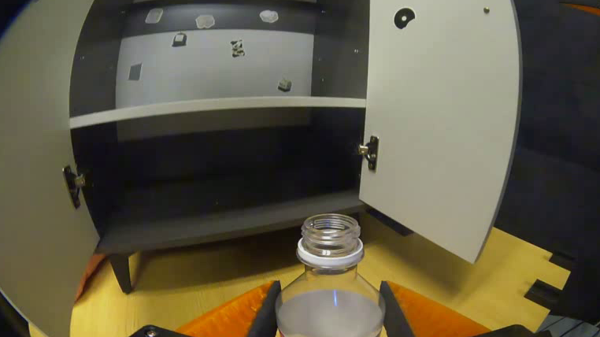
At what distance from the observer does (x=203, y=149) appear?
1.712 ft

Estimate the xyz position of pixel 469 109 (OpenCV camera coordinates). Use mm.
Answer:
(178, -74, 217)

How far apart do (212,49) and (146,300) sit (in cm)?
58.2

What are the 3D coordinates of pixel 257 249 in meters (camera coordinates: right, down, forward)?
(-0.085, 0.173, 0.454)

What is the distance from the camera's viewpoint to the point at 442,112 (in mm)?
251

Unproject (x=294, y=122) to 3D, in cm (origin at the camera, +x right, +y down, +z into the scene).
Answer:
(-1.5, -12.0, 56.9)

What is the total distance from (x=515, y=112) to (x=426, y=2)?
205mm

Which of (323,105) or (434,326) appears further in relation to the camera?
(323,105)

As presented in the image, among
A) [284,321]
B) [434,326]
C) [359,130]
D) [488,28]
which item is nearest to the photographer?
[434,326]

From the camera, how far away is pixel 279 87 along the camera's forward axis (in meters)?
0.581

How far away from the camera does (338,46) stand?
45.9cm

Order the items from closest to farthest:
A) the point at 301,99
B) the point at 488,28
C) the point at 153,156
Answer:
the point at 488,28
the point at 301,99
the point at 153,156

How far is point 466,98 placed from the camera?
8.59 inches

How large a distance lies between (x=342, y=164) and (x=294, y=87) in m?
0.268

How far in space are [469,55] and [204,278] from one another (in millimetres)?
522

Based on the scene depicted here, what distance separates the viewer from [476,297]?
0.915 ft

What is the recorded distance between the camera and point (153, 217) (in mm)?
342

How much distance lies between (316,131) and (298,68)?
19.6 cm

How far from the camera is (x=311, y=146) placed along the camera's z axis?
578 mm

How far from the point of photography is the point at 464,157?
0.756ft

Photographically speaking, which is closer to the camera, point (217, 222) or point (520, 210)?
point (217, 222)

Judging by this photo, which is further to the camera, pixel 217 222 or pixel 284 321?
pixel 217 222

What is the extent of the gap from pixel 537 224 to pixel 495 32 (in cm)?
83.1
